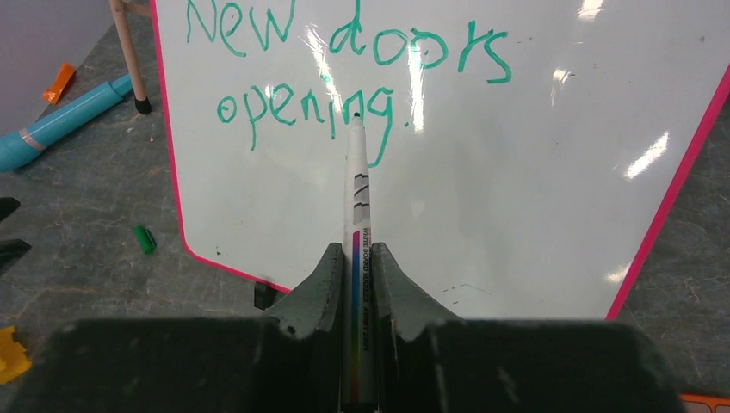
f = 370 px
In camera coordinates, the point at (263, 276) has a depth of 39.5 centimetres.
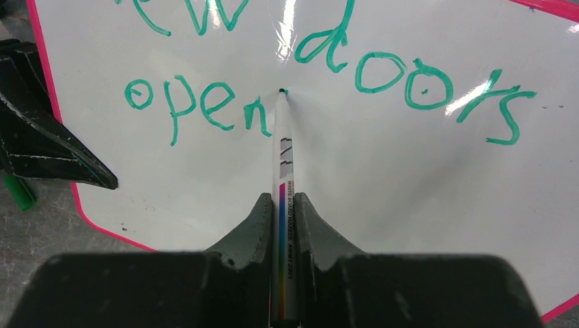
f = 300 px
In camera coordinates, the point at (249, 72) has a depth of 17.7 centimetres.
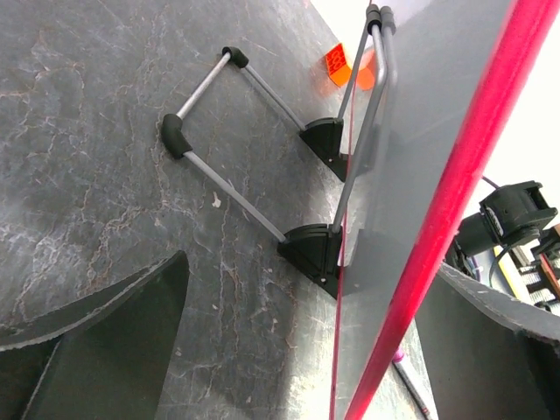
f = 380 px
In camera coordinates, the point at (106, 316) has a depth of 9.1 centimetres.
